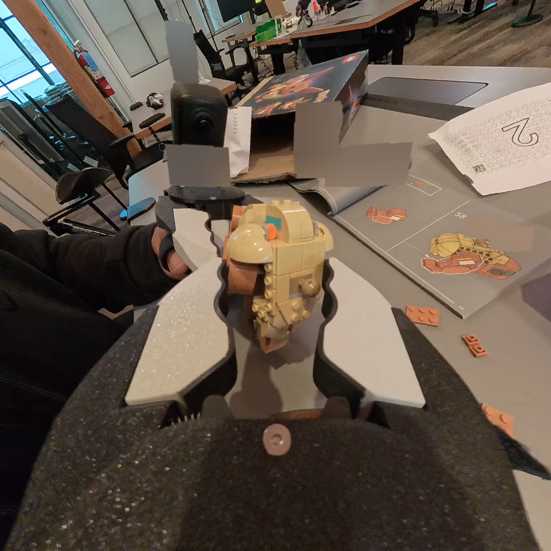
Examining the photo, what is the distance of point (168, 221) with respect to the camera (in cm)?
18.1

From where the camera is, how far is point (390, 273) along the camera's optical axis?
246 millimetres

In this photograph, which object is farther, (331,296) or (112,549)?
(331,296)

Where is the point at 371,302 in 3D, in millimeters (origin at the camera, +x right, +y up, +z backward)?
(38, -11, -94)

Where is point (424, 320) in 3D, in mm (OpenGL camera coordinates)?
(129, -40, -203)

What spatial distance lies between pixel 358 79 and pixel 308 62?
3082 millimetres

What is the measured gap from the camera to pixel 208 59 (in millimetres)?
3492

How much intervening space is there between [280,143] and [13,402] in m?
0.561

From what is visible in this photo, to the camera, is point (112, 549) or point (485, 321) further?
point (485, 321)

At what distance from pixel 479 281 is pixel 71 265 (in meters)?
0.444

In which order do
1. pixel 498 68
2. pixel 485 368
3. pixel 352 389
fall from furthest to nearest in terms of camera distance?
1. pixel 498 68
2. pixel 485 368
3. pixel 352 389

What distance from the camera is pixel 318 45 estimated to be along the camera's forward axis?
7.685 feet

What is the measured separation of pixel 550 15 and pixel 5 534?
4.784 m

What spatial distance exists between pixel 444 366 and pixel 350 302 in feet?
0.117

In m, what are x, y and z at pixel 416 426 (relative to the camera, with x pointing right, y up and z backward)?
(0.034, -0.036, -0.055)

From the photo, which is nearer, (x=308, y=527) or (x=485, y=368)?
(x=308, y=527)

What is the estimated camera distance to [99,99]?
222.9 centimetres

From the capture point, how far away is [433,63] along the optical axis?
104.28 inches

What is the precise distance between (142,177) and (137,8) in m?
6.483

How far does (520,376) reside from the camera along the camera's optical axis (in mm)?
163

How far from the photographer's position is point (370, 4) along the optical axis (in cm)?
213.7

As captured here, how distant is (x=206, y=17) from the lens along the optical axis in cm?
428.4

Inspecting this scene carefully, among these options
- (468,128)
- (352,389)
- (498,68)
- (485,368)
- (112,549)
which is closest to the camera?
(112,549)
